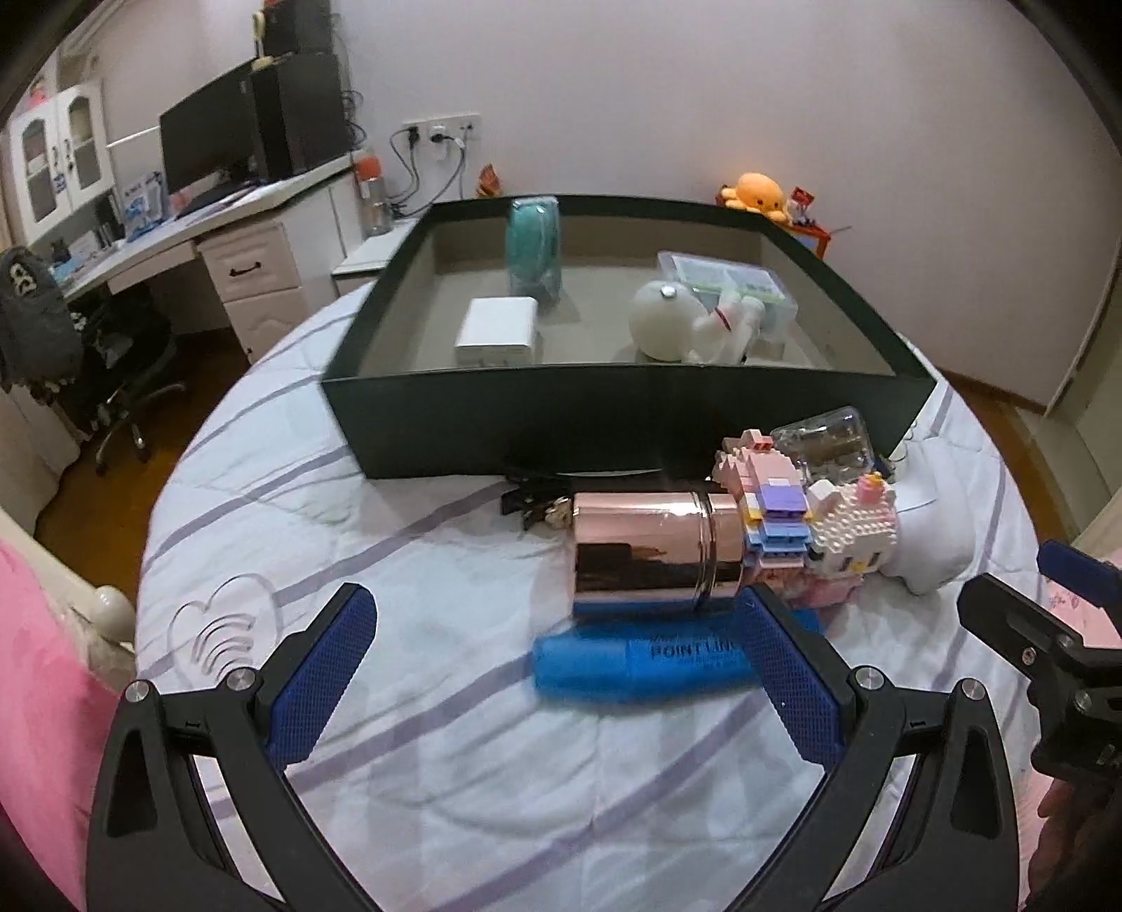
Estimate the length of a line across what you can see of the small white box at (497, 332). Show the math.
True span ≈ 4.1 cm
Opposite edges: (459, 333), (538, 331)
Apparent span = √((538 − 459)² + (333 − 331)²) = 79 px
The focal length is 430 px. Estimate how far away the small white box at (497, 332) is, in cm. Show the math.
Depth = focal length × true span ÷ apparent span = 430 × 4.1 ÷ 79 = 22.3 cm
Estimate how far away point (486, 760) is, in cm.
10.8
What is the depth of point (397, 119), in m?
0.968
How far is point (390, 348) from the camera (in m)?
0.212
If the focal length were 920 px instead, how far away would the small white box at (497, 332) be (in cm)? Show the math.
Depth = focal length × true span ÷ apparent span = 920 × 4.1 ÷ 79 = 47.7 cm
